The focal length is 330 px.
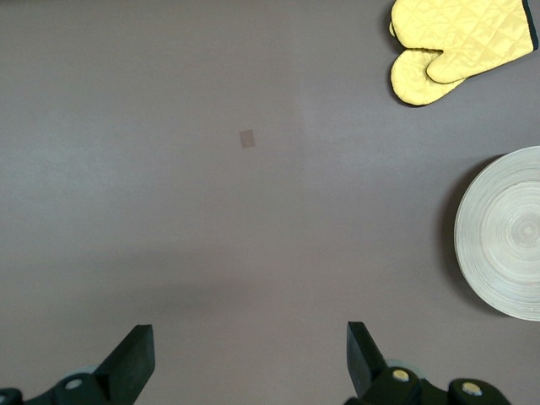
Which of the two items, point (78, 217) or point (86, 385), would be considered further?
point (78, 217)

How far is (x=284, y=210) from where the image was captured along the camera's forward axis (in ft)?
1.916

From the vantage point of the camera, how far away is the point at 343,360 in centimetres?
59.9

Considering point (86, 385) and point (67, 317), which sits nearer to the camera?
point (86, 385)

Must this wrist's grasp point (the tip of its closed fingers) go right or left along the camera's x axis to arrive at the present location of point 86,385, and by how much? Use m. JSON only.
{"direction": "left", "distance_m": 0.049}

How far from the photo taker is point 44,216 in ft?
1.918

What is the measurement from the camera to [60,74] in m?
0.571

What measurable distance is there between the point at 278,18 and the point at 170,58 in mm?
201

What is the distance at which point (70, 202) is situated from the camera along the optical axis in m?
0.583

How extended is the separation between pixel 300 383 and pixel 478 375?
33.2cm

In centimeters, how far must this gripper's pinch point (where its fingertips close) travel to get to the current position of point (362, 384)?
6.1

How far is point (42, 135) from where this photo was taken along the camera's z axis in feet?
1.893

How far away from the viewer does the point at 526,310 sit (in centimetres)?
56.5

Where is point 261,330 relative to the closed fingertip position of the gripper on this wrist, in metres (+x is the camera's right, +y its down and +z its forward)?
(-0.011, 0.164, 0.431)

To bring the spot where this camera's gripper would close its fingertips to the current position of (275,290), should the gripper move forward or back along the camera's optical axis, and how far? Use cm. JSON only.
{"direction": "forward", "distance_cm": 42.7}

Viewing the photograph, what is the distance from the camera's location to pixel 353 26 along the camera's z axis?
1.867ft

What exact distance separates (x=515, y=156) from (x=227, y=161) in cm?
48.8

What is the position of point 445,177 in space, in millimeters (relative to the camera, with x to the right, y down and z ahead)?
(311, -51, 583)

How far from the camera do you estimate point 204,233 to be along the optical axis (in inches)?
23.06

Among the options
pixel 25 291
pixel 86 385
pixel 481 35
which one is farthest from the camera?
pixel 25 291

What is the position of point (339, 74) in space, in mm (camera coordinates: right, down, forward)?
(118, -232, 574)

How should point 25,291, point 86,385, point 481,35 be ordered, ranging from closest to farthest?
point 86,385 < point 481,35 < point 25,291

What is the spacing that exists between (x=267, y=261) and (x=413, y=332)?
11.80 inches

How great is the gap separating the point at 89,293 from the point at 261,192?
1.194 ft

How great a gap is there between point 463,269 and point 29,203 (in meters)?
0.771

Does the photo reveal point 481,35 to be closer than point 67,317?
Yes

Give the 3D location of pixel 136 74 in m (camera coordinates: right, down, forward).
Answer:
(-0.240, -0.232, 0.572)
